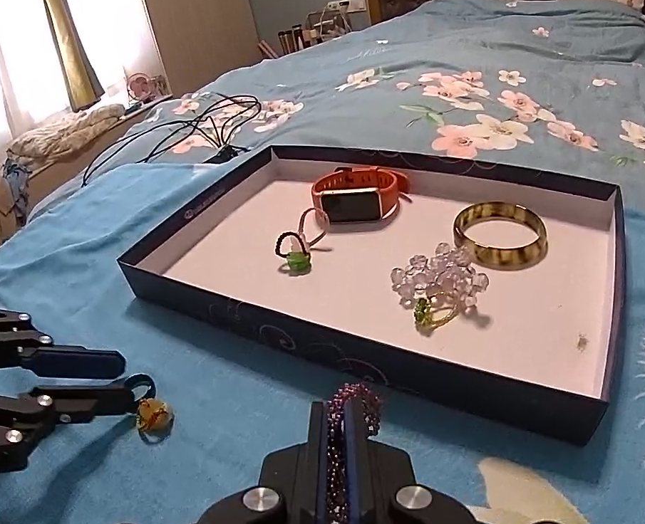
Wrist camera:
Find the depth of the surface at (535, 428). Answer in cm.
15.7
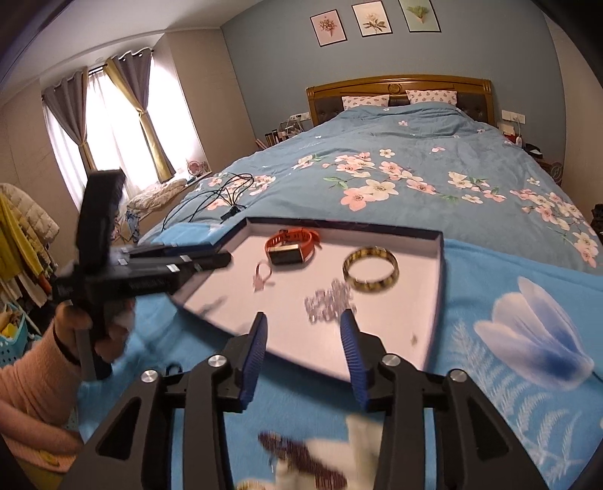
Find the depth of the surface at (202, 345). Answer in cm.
22.6
